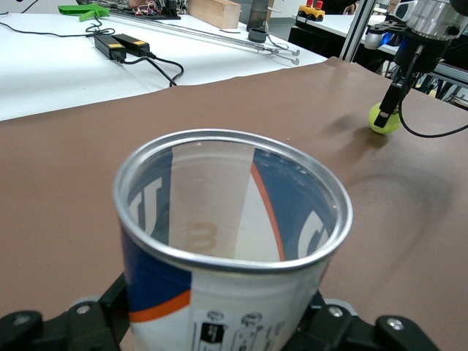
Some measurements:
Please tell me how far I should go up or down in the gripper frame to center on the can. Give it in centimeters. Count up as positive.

+3.9

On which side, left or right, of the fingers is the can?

right

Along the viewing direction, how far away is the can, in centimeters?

15.9

